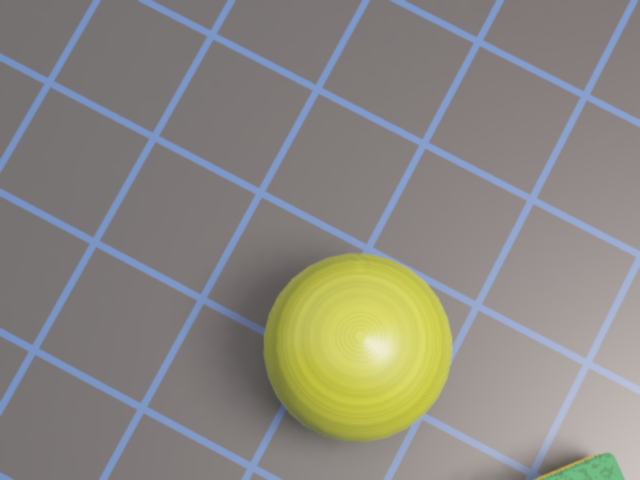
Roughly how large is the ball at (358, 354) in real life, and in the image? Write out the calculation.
True span ≈ 6.9 cm
Opposite edges: (358, 254), (358, 441)
Span in pixels = 441 - 254 = 187 px
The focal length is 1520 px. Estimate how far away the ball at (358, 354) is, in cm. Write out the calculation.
Distance from the camera = focal length · true span / span in pixels = 1520 · 6.9 / 187 = 56.1 cm
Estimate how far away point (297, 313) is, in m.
0.553
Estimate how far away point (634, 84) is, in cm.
63.4
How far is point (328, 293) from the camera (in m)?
0.551
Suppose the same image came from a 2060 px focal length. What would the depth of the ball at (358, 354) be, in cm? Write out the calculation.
Distance from the camera = focal length · true span / span in pixels = 2060 · 6.9 / 187 = 76.0 cm
